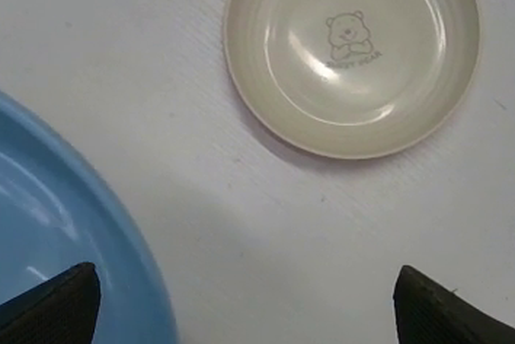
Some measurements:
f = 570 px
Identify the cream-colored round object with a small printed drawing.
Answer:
A small plate or shallow dish
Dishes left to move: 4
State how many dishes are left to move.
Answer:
4 dishes
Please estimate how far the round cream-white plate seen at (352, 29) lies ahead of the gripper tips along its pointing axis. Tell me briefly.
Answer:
13.1 inches more.
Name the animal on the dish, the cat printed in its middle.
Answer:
It's a bear, not a cat.
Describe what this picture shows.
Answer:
A small cream dish with a teddy bear printed on it and part of a large blue round item sit on a white surface, with two dark gripper fingertips at the bottom.
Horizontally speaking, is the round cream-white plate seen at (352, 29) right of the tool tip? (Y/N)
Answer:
Y
